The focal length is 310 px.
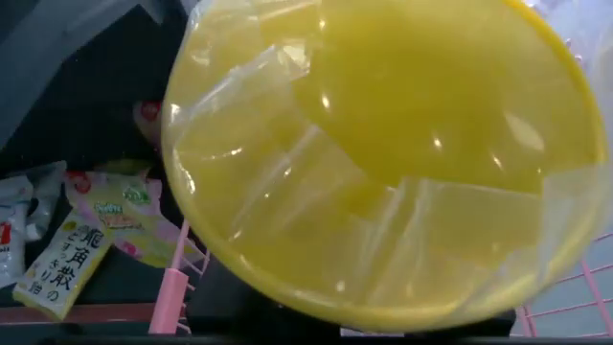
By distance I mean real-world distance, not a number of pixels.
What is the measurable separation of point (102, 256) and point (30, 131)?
11.55 inches

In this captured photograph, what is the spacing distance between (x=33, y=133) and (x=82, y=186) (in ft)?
0.962

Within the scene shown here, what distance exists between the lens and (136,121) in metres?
0.528

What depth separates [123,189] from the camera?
424 millimetres

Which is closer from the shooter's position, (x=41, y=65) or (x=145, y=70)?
(x=41, y=65)

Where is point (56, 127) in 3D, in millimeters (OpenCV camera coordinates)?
(-482, -88, 598)

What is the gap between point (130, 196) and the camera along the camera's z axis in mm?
421

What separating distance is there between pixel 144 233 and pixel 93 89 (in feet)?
0.847

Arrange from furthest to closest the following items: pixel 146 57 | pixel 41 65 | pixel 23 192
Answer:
pixel 23 192, pixel 146 57, pixel 41 65

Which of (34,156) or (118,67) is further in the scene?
(34,156)

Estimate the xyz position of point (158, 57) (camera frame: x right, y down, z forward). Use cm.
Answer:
(-21.9, -16.9, 45.8)

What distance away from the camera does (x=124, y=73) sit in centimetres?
48.3

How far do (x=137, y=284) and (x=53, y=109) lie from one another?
344mm

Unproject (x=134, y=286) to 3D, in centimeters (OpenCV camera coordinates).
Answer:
(-29.7, 19.2, 53.7)

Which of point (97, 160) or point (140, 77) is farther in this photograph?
point (97, 160)

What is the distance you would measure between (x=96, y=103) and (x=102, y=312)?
14.04 inches

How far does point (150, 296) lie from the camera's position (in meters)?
0.523

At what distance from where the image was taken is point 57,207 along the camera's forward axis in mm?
647

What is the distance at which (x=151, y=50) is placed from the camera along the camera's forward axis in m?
0.447

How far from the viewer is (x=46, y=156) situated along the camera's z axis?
0.675 metres

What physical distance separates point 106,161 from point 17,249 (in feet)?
0.712

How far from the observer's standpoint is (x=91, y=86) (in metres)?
0.511

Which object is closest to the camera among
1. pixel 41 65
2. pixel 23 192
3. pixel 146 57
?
pixel 41 65
